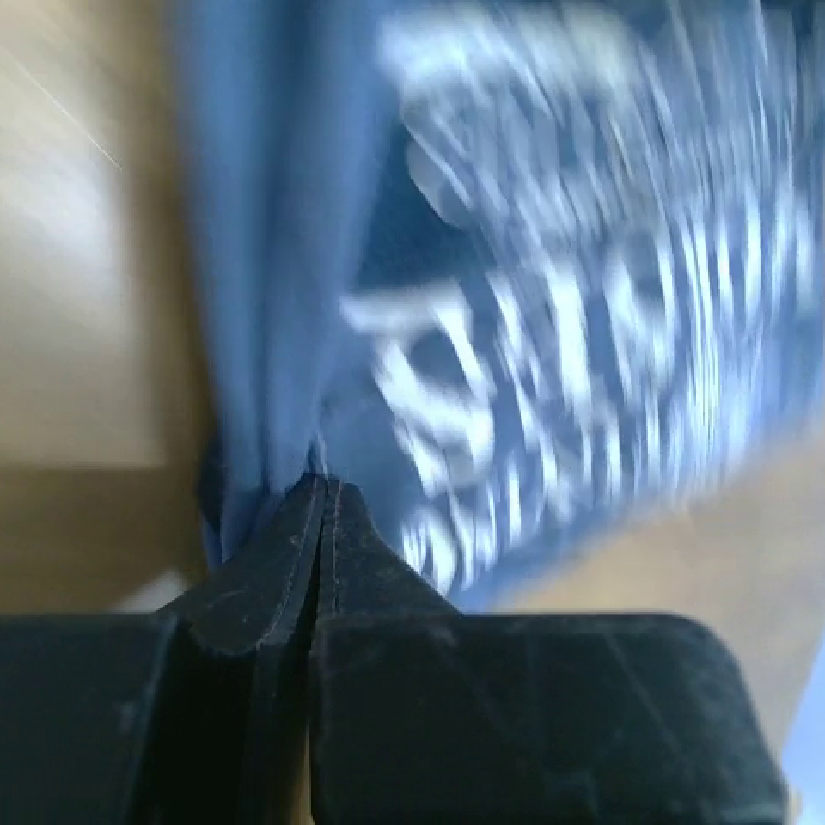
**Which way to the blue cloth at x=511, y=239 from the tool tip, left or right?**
Right

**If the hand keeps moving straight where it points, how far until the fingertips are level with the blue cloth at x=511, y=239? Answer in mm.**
59 mm

